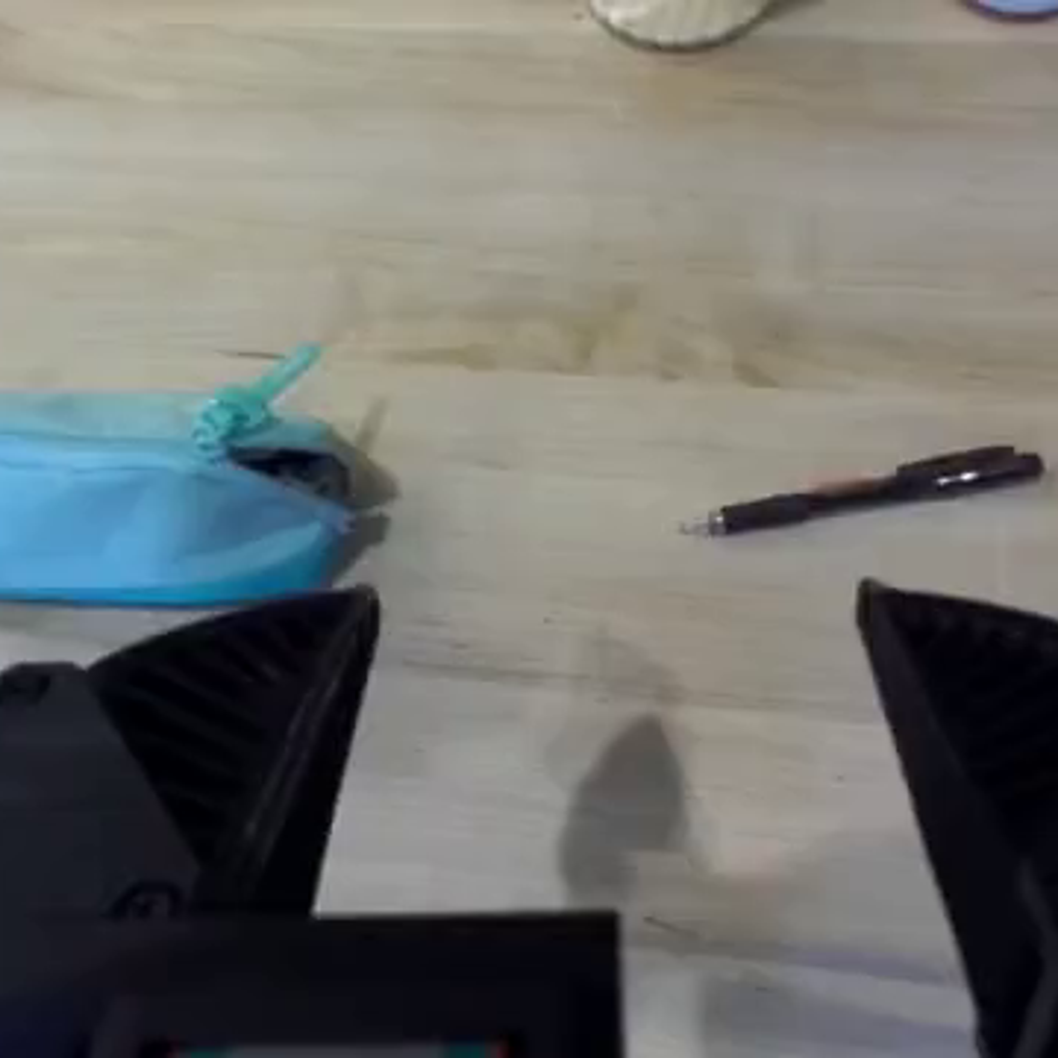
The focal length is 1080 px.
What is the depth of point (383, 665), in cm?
43.5
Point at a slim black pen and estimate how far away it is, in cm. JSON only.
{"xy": [871, 489], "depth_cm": 42.9}
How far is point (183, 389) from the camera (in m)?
0.485
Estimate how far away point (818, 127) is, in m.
0.492
